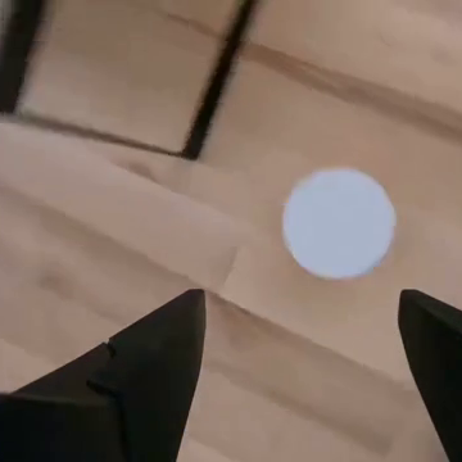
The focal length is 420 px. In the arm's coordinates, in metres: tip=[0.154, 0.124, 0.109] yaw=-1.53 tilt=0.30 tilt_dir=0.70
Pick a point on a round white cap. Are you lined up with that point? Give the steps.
Round white cap: pixel (338, 221)
Where the gripper would land: (320, 261)
Error right in the picture ≈ 0.007 m
Error up in the picture ≈ 0.017 m
Picture right, in the arm's axes = (cos(yaw), sin(yaw)) = (cos(-1.53), sin(-1.53)) = (0.041, -0.999)
Picture up, in the arm's axes = (-sin(yaw), cos(yaw)) = (0.999, 0.041)
Move = error right × picture right + error up × picture up = 0.007 × (0.041, -0.999) + 0.017 × (0.999, 0.041) = (0.017, -0.006) m
Goal = tip + move = (0.154, 0.124) + (0.017, -0.006) = (0.171, 0.118) m
Length of the move = √(0.017² + (-0.006)²) = 0.018 m
Lined up (within 0.02 m)? 0.018 < 0.02, so yes
